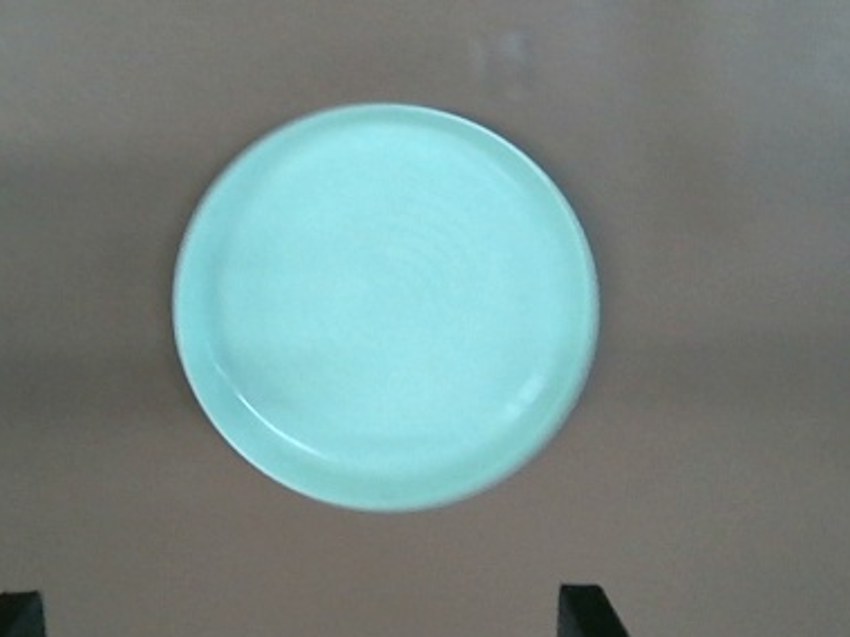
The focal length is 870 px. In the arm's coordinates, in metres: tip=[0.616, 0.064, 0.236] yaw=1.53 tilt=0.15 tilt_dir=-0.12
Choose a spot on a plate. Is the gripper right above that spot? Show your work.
Plate: at (385, 278)
Where the gripper would land: (343, 293)
Offset right in the image: about 0.020 m
Offset up in the image: about 0.007 m
Image right, in the arm's axes = (cos(yaw), sin(yaw)) = (cos(1.53), sin(1.53)) = (0.041, 0.999)
Image up, in the arm's axes = (-sin(yaw), cos(yaw)) = (-0.999, 0.041)
Move = offset right * image right + offset up * image up = 0.020 * (0.041, 0.999) + 0.007 * (-0.999, 0.041) = (-0.006, 0.020) m
New position = tip + move = (0.616, 0.064) + (-0.006, 0.020) = (0.610, 0.084) m
Length of the move = sqrt((-0.006)^2 + 0.020^2) = 0.021 m
Lined up (within 0.02 m)? 0.021 >= 0.02, so no
